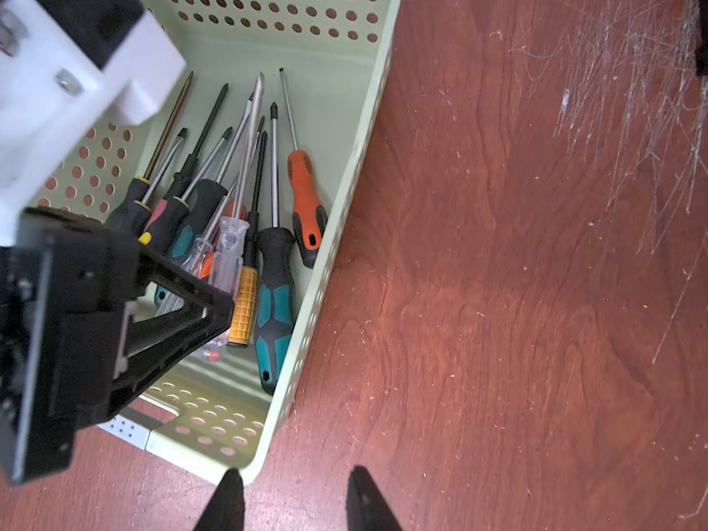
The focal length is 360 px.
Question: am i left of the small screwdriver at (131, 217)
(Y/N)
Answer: N

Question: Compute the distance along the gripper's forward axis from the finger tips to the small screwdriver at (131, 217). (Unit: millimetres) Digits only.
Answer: 212

